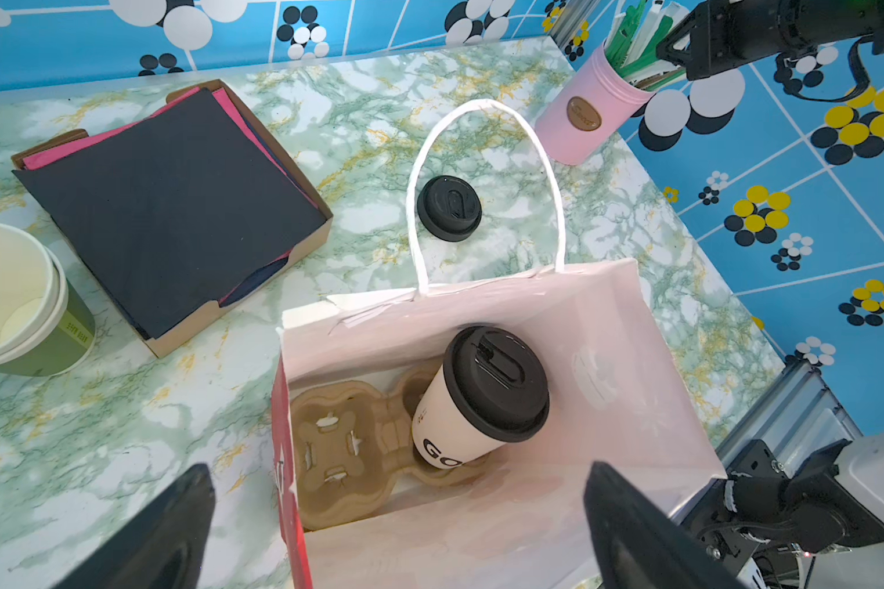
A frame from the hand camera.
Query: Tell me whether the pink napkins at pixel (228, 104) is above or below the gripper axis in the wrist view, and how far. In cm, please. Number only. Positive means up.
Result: 4.3
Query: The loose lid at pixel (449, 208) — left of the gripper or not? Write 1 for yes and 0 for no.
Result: 0
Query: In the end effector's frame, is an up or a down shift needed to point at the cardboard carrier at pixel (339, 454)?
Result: down
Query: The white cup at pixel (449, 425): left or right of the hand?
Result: right
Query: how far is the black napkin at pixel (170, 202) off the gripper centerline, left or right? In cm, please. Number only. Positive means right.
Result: -20.5
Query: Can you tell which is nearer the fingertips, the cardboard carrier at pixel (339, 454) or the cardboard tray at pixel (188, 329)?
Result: cardboard carrier
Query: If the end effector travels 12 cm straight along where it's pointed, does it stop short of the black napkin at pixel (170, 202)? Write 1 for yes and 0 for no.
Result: 1
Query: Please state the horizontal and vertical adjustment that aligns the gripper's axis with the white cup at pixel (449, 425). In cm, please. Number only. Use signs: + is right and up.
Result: [4.1, -13.2]
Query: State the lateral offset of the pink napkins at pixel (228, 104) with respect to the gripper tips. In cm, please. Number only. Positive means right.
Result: -17.1
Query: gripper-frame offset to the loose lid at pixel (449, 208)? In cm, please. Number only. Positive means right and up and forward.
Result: [6.8, -6.2, 36.9]
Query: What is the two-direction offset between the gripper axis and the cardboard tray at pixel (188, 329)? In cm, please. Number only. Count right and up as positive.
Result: [-17.7, -11.3]
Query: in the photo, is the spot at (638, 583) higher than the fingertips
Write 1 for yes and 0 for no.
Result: 0
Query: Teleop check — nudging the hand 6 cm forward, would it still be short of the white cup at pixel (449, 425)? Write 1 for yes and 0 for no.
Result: 1
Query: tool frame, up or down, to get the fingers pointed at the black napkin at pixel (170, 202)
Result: down
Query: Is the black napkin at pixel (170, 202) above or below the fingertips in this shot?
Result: above
